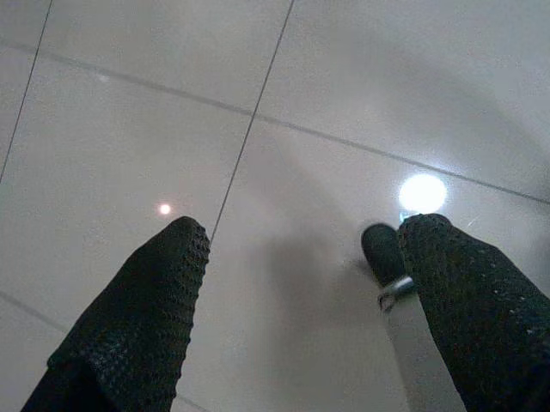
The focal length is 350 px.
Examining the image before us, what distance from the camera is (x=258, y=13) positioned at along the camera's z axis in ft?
2.083

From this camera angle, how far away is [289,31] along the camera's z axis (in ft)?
2.036

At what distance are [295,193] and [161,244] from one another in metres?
0.527

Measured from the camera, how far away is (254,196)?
628mm

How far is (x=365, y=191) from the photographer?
590 millimetres

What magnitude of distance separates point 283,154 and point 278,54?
0.180 m

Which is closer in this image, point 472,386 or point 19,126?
point 472,386

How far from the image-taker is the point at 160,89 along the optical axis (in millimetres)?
679

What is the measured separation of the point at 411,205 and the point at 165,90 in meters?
0.501

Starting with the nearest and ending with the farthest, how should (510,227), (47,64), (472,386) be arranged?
1. (472,386)
2. (510,227)
3. (47,64)

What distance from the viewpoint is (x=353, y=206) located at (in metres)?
0.593

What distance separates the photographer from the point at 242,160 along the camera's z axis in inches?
24.96

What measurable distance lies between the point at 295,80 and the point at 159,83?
0.270 metres

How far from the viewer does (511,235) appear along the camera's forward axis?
541 mm

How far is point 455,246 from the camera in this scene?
0.077m

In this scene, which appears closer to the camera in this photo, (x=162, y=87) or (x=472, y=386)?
(x=472, y=386)

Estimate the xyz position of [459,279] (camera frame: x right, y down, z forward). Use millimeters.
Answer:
(38, 16, 74)

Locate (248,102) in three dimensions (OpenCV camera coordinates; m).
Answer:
(-0.055, -0.187, 0.634)

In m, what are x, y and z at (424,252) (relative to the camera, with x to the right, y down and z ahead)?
(0.037, 0.012, 0.088)

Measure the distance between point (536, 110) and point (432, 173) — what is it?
0.177 meters

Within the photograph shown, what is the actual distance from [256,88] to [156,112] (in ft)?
0.674

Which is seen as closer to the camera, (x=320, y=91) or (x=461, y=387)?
(x=461, y=387)

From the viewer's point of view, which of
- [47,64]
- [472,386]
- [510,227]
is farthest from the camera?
[47,64]
